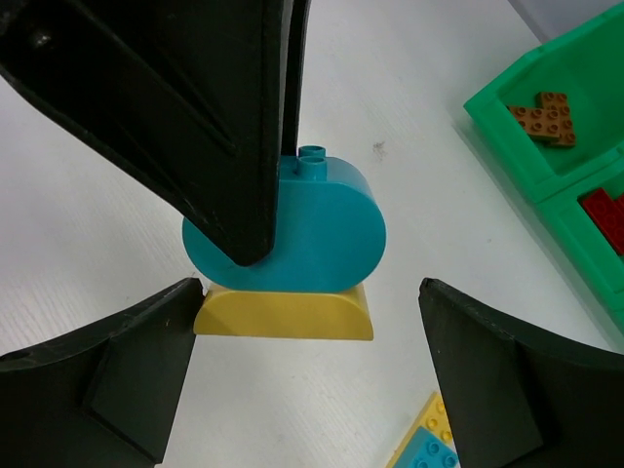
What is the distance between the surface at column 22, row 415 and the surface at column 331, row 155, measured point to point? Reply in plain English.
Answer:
The surface at column 331, row 155 lies at a distance from the surface at column 22, row 415 of about 13.0in.
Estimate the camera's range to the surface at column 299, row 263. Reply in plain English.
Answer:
The camera is separated from the surface at column 299, row 263 by 4.8in.
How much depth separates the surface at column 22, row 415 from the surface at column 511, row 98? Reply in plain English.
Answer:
Depth-wise, the surface at column 511, row 98 exceeds the surface at column 22, row 415 by 13.8in.
